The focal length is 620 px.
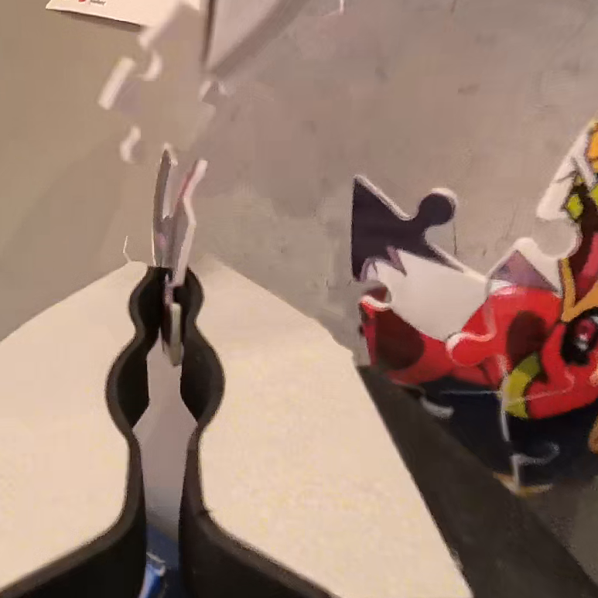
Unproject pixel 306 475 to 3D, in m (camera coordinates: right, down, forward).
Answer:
(0.000, 0.022, 0.078)

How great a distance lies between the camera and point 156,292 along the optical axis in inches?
4.52

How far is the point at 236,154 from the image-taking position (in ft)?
0.43

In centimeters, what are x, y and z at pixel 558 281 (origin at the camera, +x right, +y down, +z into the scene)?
(3.8, -0.2, 10.6)

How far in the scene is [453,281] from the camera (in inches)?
4.19

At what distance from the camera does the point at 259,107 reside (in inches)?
5.09

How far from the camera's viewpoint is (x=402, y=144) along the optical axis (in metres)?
0.11

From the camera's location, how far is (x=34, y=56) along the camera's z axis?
1.054ft

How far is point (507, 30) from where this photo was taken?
4.46 inches

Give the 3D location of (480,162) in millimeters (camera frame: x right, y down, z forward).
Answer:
(27, -21, 108)

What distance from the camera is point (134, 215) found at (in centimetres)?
27.1

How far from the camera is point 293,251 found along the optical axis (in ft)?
0.39
